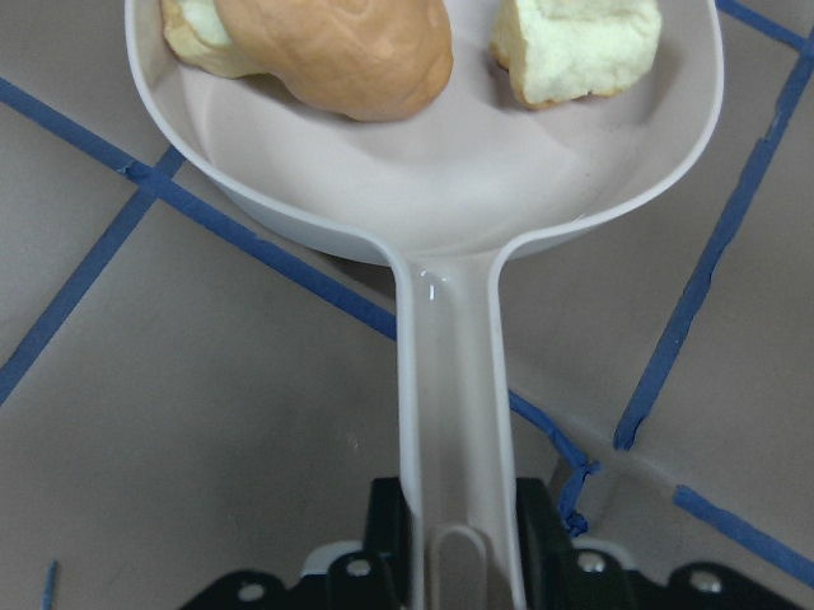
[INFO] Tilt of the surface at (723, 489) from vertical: 90 deg
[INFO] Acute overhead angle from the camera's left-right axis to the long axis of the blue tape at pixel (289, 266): 31 deg
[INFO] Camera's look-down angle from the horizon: 77 deg
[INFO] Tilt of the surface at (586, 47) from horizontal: 35 deg
